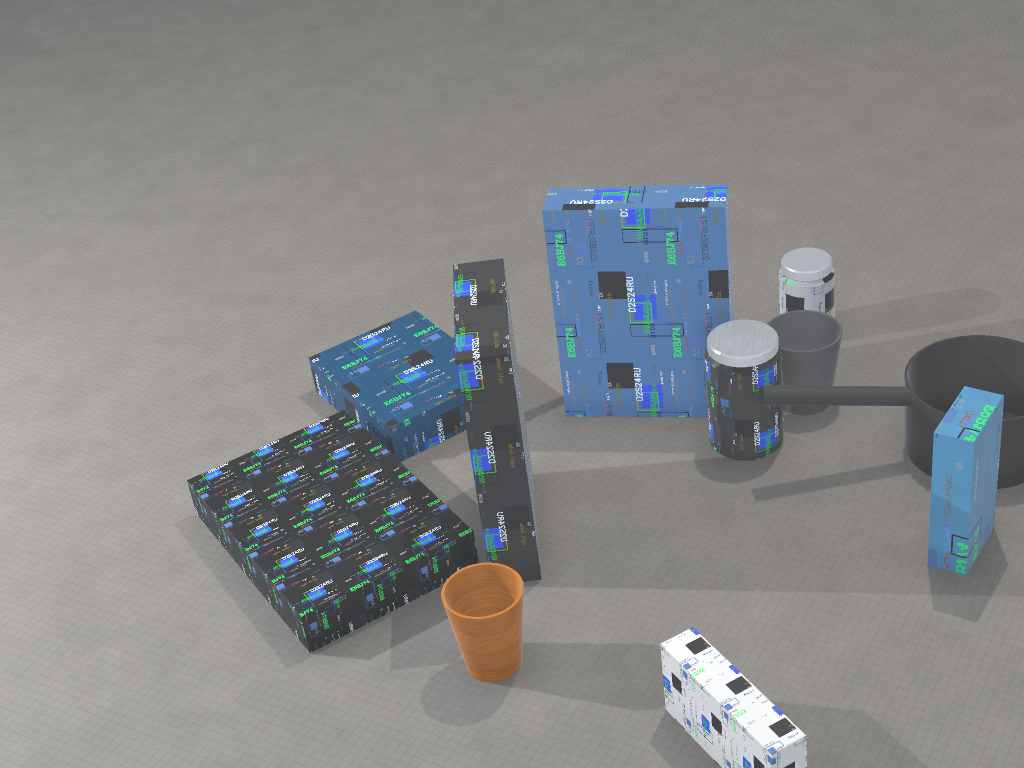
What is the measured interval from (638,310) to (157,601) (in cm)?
63.9

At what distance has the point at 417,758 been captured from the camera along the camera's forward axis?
1500mm

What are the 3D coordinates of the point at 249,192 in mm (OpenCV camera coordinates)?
(-428, -312, 2551)

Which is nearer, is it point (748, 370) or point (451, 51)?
point (748, 370)

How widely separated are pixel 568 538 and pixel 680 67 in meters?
1.279

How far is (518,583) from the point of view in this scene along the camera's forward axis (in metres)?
1.552

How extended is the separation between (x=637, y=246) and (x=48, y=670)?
2.602 feet

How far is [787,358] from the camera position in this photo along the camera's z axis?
5.998 ft

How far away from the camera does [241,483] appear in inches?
71.20

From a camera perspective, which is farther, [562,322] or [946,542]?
[562,322]

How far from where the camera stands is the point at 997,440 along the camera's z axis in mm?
1599

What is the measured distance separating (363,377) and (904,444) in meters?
0.662

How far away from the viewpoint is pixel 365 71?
291.4 centimetres

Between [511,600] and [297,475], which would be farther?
[297,475]

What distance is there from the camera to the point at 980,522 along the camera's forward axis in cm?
161.9

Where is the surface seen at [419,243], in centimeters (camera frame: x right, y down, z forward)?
(-13.9, -21.0, 234.3)

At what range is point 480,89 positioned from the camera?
9.139ft
